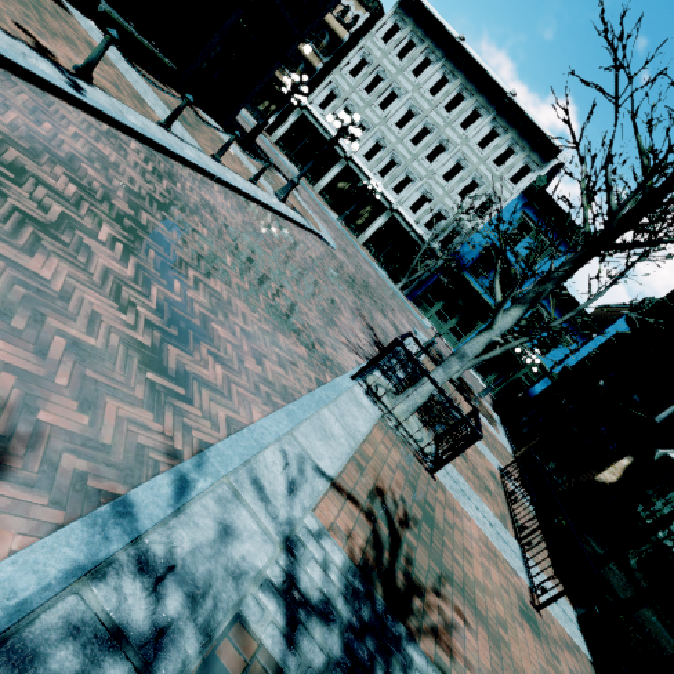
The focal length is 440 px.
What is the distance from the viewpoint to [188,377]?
398 centimetres

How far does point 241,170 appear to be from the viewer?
13225 millimetres

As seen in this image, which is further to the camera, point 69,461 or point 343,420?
point 343,420

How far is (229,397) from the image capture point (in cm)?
427

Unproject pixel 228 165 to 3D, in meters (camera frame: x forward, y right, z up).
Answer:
(12.26, -2.91, 4.64)

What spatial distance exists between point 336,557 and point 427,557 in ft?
5.88

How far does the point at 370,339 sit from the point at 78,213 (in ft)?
25.9

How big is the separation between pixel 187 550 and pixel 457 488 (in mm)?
6040

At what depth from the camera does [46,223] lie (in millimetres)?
3995

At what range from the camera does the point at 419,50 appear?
30.1 metres

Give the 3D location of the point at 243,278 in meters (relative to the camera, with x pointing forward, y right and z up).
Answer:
(7.04, -1.45, 0.92)

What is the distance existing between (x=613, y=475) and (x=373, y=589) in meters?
10.3

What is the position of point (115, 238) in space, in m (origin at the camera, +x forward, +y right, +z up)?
(4.76, -2.30, 1.02)

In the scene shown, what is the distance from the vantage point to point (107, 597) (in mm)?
2009

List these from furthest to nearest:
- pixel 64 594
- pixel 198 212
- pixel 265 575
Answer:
pixel 198 212
pixel 265 575
pixel 64 594

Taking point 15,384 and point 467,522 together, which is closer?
point 15,384

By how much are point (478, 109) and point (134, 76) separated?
2527cm

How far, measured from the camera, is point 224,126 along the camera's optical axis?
17.4 metres

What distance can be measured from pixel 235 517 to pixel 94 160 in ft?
16.4

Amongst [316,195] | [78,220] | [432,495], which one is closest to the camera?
[78,220]

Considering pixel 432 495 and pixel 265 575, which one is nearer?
pixel 265 575

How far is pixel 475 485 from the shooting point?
8797 mm

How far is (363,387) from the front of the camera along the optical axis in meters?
7.42
